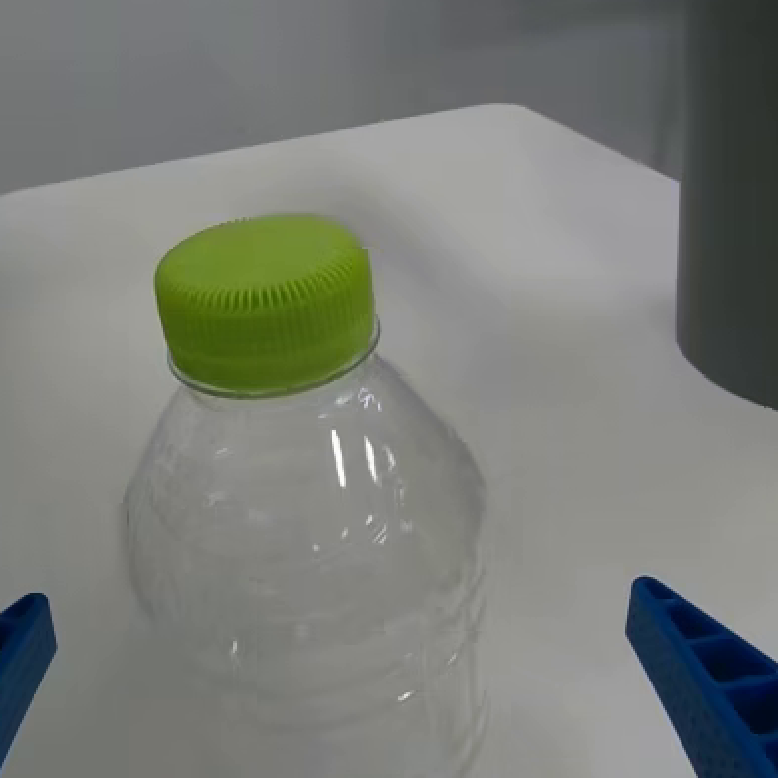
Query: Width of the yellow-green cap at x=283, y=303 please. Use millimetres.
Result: ~29 millimetres
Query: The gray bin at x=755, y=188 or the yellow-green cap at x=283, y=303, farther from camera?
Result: the gray bin
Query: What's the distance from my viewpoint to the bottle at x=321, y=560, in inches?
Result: ~4.4 inches
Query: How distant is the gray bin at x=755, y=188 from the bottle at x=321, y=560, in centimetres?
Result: ~31.7 centimetres
